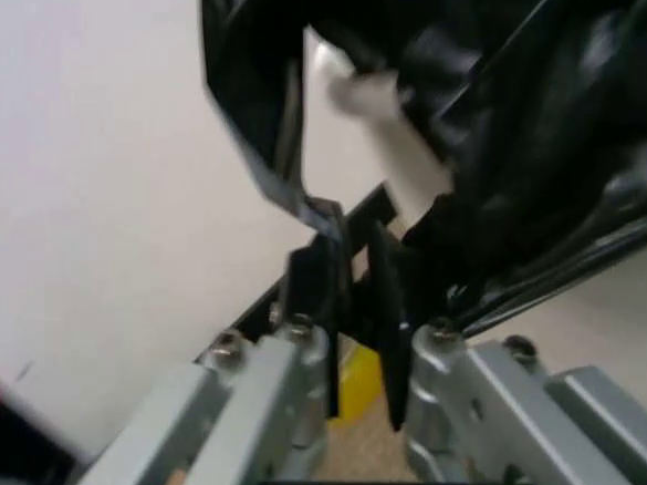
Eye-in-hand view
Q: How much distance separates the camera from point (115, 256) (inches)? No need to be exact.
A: 18 inches
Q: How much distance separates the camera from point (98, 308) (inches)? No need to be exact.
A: 18 inches
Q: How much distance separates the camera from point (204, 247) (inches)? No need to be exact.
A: 19 inches
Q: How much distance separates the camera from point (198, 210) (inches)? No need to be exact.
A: 18 inches
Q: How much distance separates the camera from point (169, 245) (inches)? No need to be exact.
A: 18 inches
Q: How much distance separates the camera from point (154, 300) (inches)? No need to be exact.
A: 19 inches
